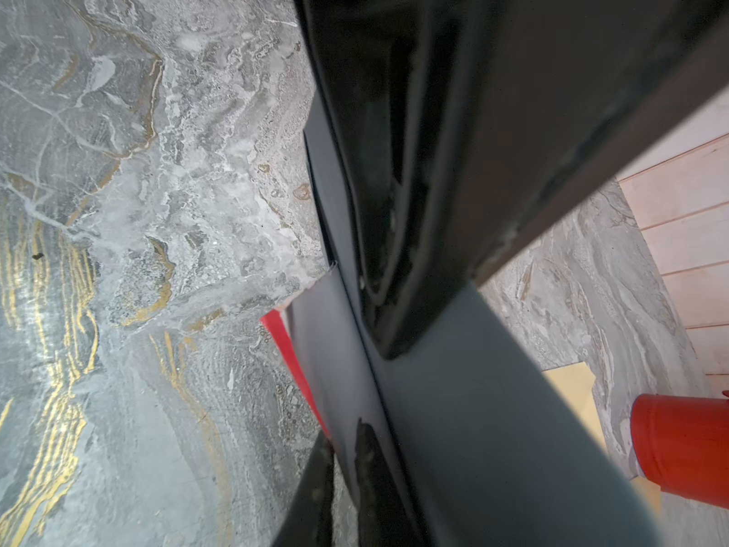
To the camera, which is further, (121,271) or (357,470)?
(121,271)

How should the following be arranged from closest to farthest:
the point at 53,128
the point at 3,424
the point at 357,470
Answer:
the point at 357,470 → the point at 3,424 → the point at 53,128

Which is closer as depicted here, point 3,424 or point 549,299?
point 3,424

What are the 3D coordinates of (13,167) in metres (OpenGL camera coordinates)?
(-0.204, 0.058, -0.165)

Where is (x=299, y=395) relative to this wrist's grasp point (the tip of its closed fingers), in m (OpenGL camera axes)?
(-0.040, -0.027, -0.110)

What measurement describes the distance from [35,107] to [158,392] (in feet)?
0.595

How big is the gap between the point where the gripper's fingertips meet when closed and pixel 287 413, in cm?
11.9

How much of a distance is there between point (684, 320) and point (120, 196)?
70.0 cm

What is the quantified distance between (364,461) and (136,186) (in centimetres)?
21.2

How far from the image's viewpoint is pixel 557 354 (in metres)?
0.330

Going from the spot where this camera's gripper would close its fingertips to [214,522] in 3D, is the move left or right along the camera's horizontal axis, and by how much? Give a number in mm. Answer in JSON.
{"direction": "left", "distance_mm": 80}

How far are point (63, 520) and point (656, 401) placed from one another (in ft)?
1.686

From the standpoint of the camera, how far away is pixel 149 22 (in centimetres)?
22.3

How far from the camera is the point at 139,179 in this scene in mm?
194

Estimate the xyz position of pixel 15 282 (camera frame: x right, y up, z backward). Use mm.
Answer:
(-188, -5, -154)

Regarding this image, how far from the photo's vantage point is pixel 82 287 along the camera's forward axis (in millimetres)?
167

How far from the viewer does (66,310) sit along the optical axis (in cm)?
16.1

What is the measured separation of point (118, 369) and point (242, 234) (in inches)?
4.10

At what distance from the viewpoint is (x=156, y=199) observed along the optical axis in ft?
0.640

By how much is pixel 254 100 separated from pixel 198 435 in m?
0.233

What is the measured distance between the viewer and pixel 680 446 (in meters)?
0.320

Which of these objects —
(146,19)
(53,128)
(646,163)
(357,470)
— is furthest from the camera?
(646,163)

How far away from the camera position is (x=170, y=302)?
184 millimetres

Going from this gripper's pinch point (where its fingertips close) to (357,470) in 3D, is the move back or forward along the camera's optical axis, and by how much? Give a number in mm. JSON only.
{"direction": "back", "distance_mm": 18}

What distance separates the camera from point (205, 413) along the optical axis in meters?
0.179

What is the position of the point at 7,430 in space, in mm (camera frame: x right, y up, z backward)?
(-175, -72, -141)

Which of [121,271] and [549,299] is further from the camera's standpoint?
[549,299]
